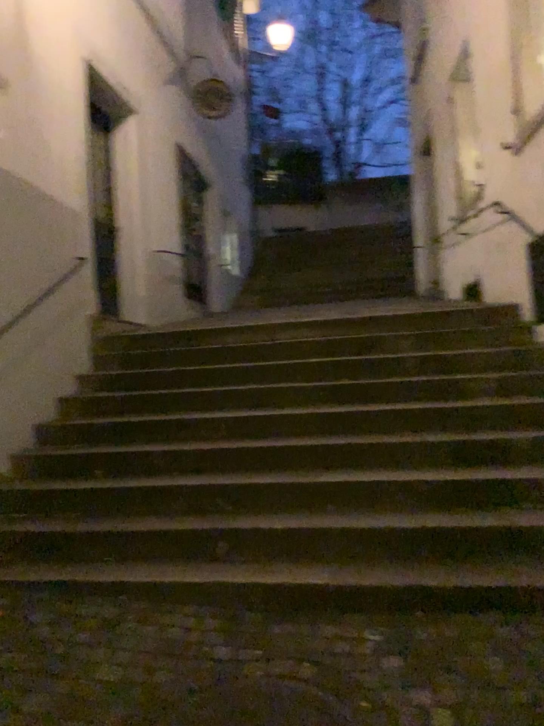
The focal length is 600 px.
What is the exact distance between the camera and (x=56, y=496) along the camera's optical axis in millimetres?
3643

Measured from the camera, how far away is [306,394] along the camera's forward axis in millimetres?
4305

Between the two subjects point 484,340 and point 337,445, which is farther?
point 484,340

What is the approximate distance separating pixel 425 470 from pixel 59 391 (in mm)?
2695

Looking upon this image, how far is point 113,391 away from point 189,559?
6.33 feet

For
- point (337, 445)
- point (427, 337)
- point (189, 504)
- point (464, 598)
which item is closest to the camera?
point (464, 598)

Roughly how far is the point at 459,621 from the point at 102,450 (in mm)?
2438

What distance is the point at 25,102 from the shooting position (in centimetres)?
418

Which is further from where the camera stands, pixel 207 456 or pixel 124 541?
pixel 207 456

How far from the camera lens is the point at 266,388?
4.45m

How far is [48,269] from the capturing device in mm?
4402

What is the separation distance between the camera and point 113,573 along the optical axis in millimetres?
2941

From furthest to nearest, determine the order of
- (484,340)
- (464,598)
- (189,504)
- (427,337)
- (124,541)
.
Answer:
(427,337)
(484,340)
(189,504)
(124,541)
(464,598)

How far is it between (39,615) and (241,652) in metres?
0.92

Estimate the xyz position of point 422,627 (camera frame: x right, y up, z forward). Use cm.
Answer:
(61, -109, 241)

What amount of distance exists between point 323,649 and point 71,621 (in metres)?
1.08

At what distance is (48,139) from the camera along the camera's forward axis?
4.49m

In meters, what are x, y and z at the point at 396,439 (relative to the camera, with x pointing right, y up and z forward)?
(0.77, -0.51, 3.63)

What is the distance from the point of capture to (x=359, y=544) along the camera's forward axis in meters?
2.93

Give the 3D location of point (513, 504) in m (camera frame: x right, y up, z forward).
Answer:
(1.21, -0.75, 2.98)

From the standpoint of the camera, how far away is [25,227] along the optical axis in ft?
13.6

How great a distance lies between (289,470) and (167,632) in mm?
1257

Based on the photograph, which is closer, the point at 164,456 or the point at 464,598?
the point at 464,598
